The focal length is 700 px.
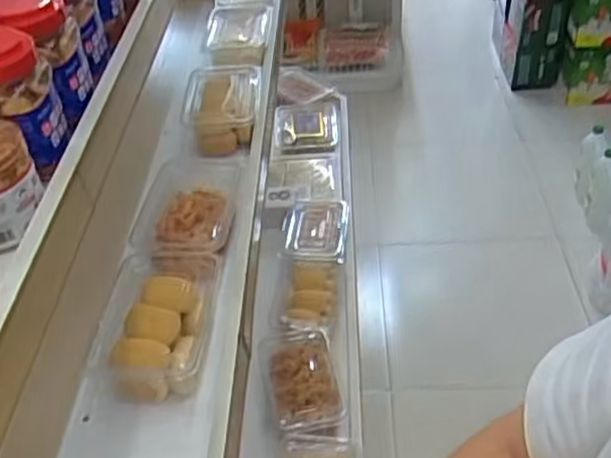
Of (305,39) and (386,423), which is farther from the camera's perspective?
(305,39)

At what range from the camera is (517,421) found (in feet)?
1.45

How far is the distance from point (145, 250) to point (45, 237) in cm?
31.8

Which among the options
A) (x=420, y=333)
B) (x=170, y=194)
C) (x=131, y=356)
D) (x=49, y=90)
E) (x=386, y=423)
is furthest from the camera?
(x=420, y=333)

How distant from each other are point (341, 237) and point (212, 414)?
2.407ft

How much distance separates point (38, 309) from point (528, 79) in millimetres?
2382

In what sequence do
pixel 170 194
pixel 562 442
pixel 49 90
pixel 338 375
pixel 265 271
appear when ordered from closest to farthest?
pixel 562 442 < pixel 49 90 < pixel 170 194 < pixel 338 375 < pixel 265 271

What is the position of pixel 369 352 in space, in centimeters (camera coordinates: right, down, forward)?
(19.3, 37.1, 209.6)

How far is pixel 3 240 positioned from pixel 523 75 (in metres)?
2.36

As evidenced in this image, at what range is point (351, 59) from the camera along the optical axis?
8.891 ft

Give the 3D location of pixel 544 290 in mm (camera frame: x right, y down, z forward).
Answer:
(733, 189, 2159)

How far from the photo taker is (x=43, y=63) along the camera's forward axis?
0.76 metres

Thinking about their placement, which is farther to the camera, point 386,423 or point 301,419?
point 386,423

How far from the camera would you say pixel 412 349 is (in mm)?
2104

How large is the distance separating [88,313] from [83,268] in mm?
103

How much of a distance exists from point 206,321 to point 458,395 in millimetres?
1123

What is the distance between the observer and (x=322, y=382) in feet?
4.19

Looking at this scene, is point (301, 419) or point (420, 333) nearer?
point (301, 419)

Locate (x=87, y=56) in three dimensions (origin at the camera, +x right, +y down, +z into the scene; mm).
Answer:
(-269, -214, 855)

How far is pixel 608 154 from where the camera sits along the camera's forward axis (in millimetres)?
2116

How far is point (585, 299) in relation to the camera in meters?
2.11

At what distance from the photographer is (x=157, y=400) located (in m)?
0.87

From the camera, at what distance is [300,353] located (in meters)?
1.34
